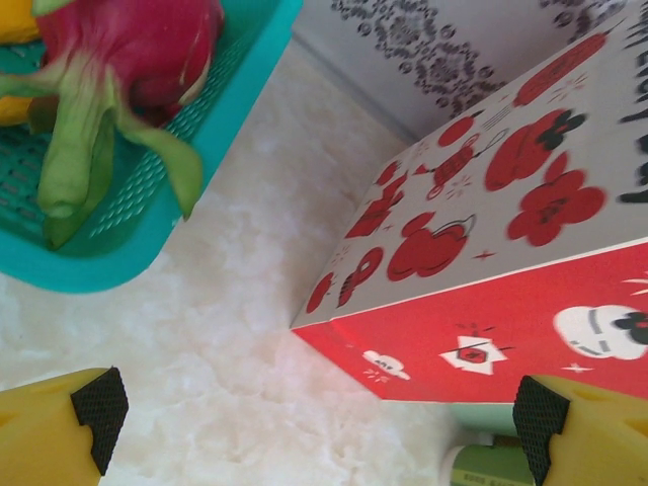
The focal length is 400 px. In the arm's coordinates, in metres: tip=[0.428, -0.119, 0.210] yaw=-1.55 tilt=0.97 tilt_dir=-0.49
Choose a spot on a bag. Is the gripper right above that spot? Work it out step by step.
Bag: at (506, 253)
Spot straight below the gripper: (134, 389)
Error right in the picture: about 0.101 m
Error up in the picture: about 0.056 m
Picture right, in the arm's axes = (cos(yaw), sin(yaw)) = (cos(-1.55), sin(-1.55)) = (0.021, -1.000)
Picture up, in the arm's axes = (-sin(yaw), cos(yaw)) = (1.000, 0.021)
Move = error right * picture right + error up * picture up = 0.101 * (0.021, -1.000) + 0.056 * (1.000, 0.021) = (0.058, -0.100) m
New position = tip + move = (0.428, -0.119) + (0.058, -0.100) = (0.486, -0.219) m
Distance to move = sqrt(0.058^2 + (-0.100)^2) = 0.116 m
Lined up (within 0.02 m)? 0.116 >= 0.02, so no
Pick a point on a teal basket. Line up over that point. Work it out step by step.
Teal basket: at (233, 91)
Spot straight below the gripper: (134, 389)
Error right in the picture: about 0.004 m
Error up in the picture: about 0.152 m
Picture right, in the arm's axes = (cos(yaw), sin(yaw)) = (cos(-1.55), sin(-1.55)) = (0.021, -1.000)
Picture up, in the arm's axes = (-sin(yaw), cos(yaw)) = (1.000, 0.021)
Move = error right * picture right + error up * picture up = 0.004 * (0.021, -1.000) + 0.152 * (1.000, 0.021) = (0.152, -0.001) m
New position = tip + move = (0.428, -0.119) + (0.152, -0.001) = (0.580, -0.120) m
Distance to move = sqrt(0.152^2 + (-0.001)^2) = 0.152 m
Lined up before moving (within 0.02 m)? 0.152 >= 0.02, so no
